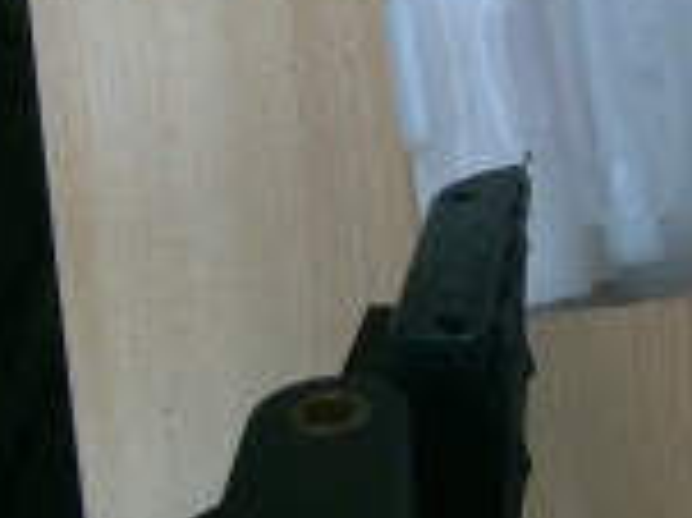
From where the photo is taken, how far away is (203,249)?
196 millimetres

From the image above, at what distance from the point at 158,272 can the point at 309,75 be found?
46 millimetres

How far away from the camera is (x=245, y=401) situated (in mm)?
193

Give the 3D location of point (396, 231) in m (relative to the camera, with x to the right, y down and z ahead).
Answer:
(0.010, -0.005, 0.185)

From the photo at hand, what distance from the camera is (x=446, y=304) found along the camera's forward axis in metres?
0.080

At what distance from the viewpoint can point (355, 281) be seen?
18.7 centimetres

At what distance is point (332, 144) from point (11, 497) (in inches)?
5.73

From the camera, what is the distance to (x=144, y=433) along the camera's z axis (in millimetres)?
199

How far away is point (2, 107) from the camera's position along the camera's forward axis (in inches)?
10.53

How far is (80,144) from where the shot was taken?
204 mm

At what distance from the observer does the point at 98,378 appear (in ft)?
0.662

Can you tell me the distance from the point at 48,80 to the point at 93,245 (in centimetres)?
3.3

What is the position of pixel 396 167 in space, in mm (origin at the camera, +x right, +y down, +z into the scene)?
(10, -17, 185)

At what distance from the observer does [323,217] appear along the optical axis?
18.9 centimetres

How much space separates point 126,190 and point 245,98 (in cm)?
2.9

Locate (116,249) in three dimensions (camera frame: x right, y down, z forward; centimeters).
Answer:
(-4.1, -0.2, 20.1)

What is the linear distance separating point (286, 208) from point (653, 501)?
0.278 ft
